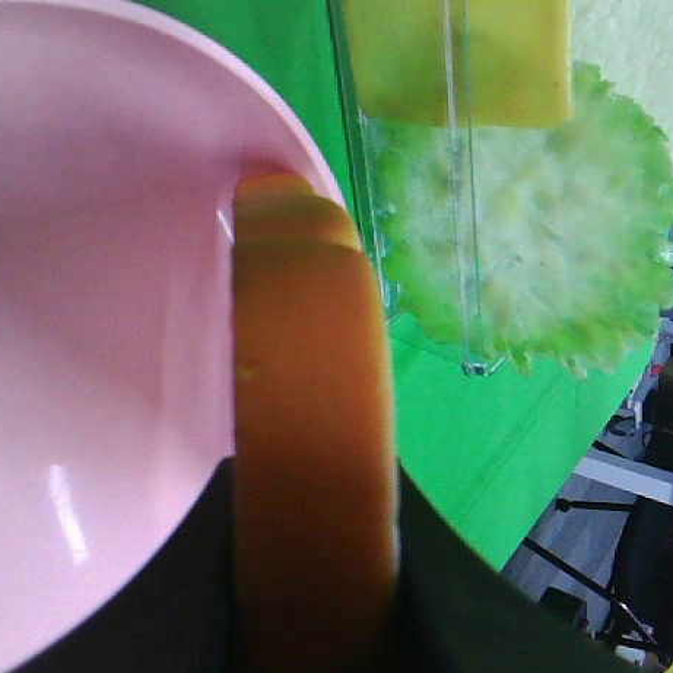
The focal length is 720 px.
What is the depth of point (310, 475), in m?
0.079
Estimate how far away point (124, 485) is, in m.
0.187
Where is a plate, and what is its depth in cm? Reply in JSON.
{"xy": [45, 154], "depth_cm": 15.4}
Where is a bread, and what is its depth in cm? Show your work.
Position in the image: (314, 394)
Opposite edges: (237, 441), (393, 437)
Span in the image = sqrt((393 - 237)^2 + (441 - 437)^2) = 156 px
Actual span ≈ 1.8 cm
Distance = focal length * actual span / span in the image = 720 * 1.8 / 156 = 8.3 cm
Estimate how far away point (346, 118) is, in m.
0.251
